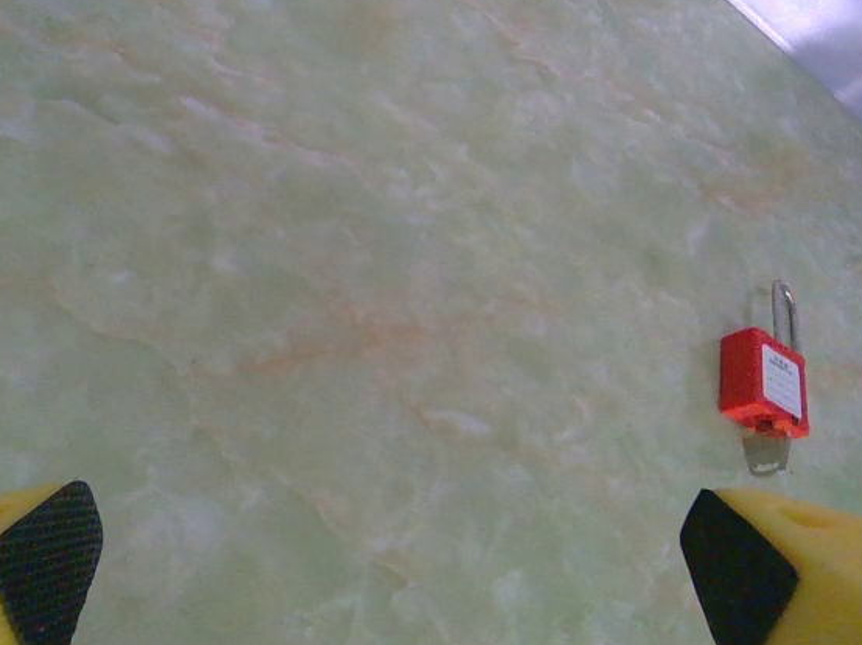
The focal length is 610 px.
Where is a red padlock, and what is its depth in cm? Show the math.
Location: (764, 390)
Edges: (721, 363), (802, 358)
Apparent span = sqrt((802 - 721)^2 + (363 - 358)^2) = 81 px
True span ≈ 4.3 cm
Distance from the camera = focal length * true span / apparent span = 610 * 4.3 / 81 = 32.4 cm
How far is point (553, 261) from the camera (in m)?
0.29
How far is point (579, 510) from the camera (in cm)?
24.9
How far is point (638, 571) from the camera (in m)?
0.25
